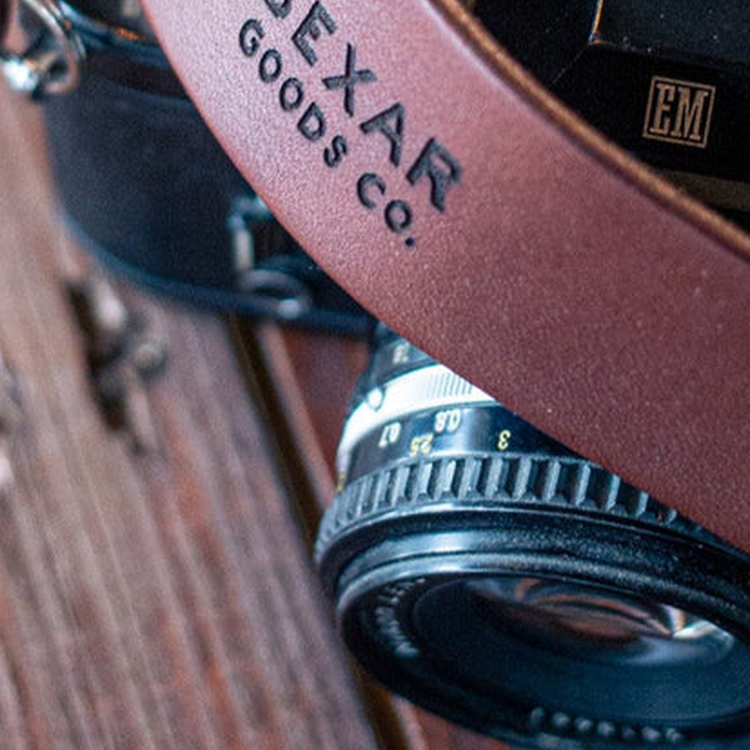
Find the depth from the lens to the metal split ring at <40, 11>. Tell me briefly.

About 334 mm from the camera.

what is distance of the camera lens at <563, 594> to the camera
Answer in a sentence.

The camera is 330 mm from the camera lens at <563, 594>.

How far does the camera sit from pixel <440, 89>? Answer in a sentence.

The depth is 295 mm.

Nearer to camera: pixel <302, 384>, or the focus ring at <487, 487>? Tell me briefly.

Looks like the focus ring at <487, 487>.

